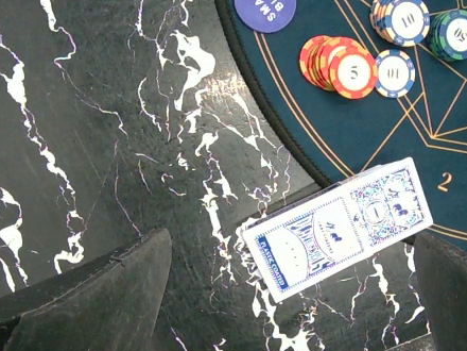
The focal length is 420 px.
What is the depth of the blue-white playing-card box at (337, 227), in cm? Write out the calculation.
True size: about 14.9 cm
Edge pixels: (257, 266), (420, 187)
Apparent size = sqrt((420 - 257)^2 + (266 - 187)^2) = 181 px
Distance = focal length * true size / apparent size = 420 * 14.9 / 181 = 34.6 cm
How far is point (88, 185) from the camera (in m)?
0.311
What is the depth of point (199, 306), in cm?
34.1
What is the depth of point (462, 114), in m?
0.371
